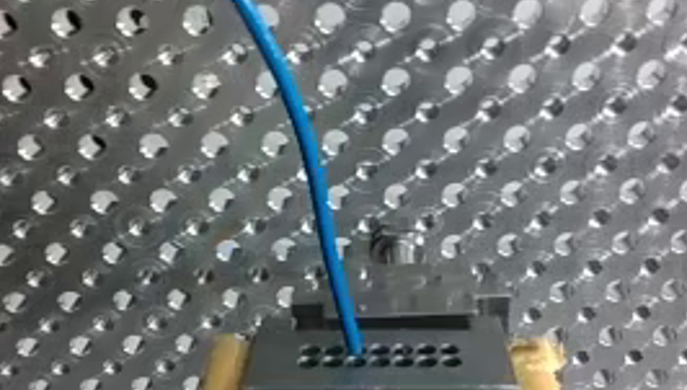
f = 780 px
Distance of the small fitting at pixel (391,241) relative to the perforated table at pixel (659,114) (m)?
0.096 m.

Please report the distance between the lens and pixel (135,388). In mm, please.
304 mm.

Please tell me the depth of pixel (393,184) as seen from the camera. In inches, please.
10.4 in.

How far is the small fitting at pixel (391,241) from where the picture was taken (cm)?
26.5 cm.

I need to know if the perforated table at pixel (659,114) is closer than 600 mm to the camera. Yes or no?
Yes.

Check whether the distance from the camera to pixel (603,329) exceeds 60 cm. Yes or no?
No.

